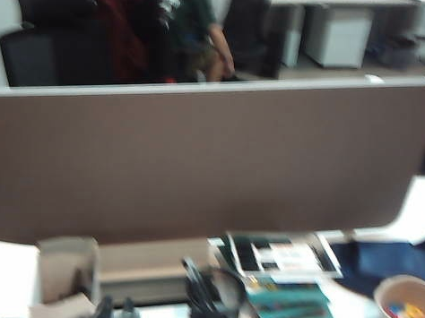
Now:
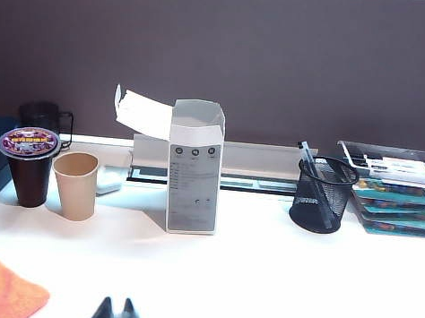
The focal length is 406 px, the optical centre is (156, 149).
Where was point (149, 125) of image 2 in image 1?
[5, 295]
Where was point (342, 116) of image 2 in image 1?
[229, 203]
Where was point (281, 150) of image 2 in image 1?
[172, 242]
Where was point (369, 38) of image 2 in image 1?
[242, 132]
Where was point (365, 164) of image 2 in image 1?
[254, 263]
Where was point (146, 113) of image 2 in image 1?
[2, 274]
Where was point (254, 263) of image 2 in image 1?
out of view
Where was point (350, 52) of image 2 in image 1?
[225, 146]
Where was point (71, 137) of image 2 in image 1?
out of view
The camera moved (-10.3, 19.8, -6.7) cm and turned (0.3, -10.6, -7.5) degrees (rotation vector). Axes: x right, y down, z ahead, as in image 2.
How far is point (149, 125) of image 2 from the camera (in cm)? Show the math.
In image 1: (5, 295)
Lens distortion: small
With the camera's turn undone = (5, 295) rotated by (-0.3, 10.6, 7.5) degrees = (69, 274)
Shift in y = 274 - 125 = 149 px
Pixels from centre = 274 - 149 = 125 px
Depth = (focal length · move down - pixels from centre · move ahead) / shift = (406 · 19.8 - 125 · (-6.7)) / 149 = (8038.8 - (-837.5)) / 149 = 8876.3 / 149 = 59.6 cm
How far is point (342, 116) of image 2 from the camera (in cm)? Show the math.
In image 1: (229, 203)
Lens distortion: small
With the camera's turn undone = (229, 203) rotated by (-0.3, 10.6, 7.5) degrees = (302, 223)
Shift in y = 223 - 116 = 107 px
Pixels from centre = 223 - 149 = 74 px
Depth = (focal length · move down - pixels from centre · move ahead) / shift = (406 · 19.8 - 74 · (-6.7)) / 107 = (8038.8 - (-495.8)) / 107 = 8534.6 / 107 = 79.8 cm
